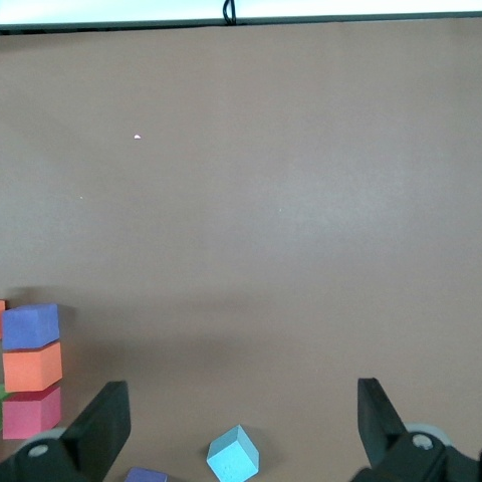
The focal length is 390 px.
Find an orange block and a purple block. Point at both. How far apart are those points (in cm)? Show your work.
Orange block: at (32, 371), depth ≈ 59.9 cm
Purple block: at (30, 326), depth ≈ 59.9 cm
Difference in the image plane ≈ 6.9 cm
Depth difference = 59.9 − 59.9 = 0.0 cm
Distance = √(difference in the image plane² + depth difference²) = √(6.9² + 0.0²) = 6.9 cm
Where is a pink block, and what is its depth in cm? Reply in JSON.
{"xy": [30, 412], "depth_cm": 60.2}
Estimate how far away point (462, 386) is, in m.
0.660
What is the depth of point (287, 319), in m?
0.661
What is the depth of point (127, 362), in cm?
66.3
